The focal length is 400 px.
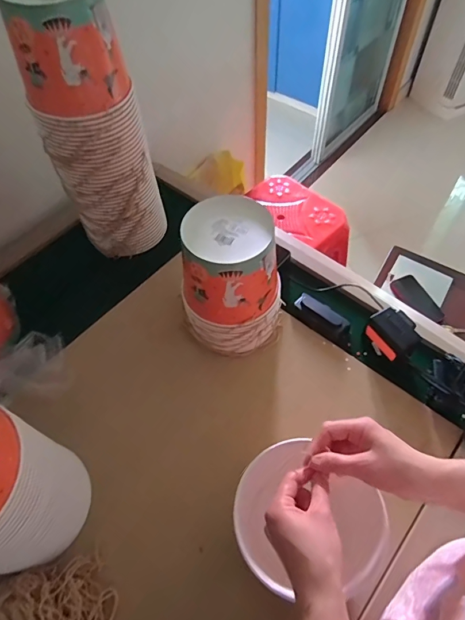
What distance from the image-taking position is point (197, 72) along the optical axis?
1.29 m

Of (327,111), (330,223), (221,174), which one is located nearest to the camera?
(330,223)

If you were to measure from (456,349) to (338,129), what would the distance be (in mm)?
1798

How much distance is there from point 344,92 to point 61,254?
1.75 m

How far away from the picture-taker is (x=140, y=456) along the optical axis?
771 mm

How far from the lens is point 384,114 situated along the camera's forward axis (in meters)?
2.42

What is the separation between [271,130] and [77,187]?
6.142 feet

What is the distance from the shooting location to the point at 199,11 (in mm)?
1164

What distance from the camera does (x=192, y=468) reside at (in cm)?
59.5

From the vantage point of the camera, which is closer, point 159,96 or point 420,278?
point 420,278

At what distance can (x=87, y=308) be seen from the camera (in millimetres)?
894

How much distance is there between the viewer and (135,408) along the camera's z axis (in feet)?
2.75

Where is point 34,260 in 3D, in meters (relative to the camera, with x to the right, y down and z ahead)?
(-0.416, -0.104, 0.834)

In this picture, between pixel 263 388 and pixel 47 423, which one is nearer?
pixel 263 388

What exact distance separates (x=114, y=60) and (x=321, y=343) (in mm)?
543

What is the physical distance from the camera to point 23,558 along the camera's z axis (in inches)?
18.38

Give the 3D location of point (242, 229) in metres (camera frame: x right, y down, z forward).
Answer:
(0.014, -0.113, 0.557)

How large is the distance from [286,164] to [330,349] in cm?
192.4

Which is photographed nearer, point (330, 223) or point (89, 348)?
point (89, 348)

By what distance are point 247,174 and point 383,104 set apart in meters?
1.36

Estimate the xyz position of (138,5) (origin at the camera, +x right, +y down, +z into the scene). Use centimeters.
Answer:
(-26.6, -86.5, 113.6)

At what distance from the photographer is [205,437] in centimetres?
62.2

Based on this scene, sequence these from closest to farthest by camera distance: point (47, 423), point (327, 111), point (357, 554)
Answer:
point (357, 554)
point (47, 423)
point (327, 111)
